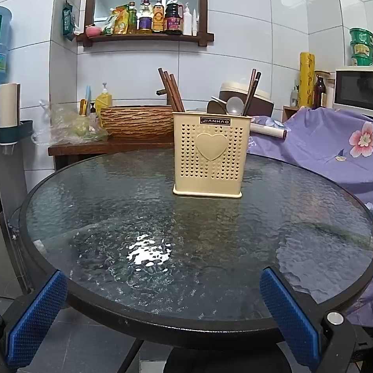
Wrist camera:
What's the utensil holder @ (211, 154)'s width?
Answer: 13.0 centimeters
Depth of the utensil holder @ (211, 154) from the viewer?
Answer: 42.3 centimeters
